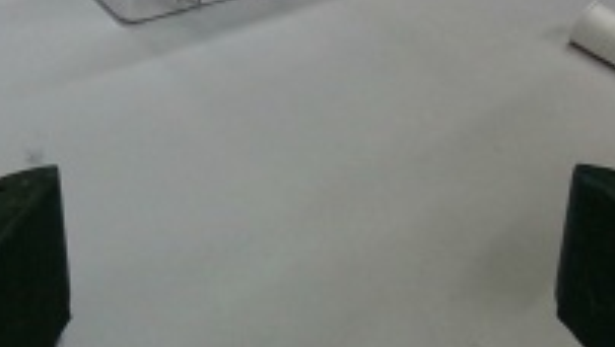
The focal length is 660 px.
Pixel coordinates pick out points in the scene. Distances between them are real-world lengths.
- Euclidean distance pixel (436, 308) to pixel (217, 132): 110 mm.
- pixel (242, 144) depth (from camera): 266 mm.
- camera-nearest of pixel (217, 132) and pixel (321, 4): Pixel (217, 132).
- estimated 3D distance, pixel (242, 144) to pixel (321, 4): 132 mm.
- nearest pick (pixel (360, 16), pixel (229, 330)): Pixel (229, 330).
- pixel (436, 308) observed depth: 226 mm.
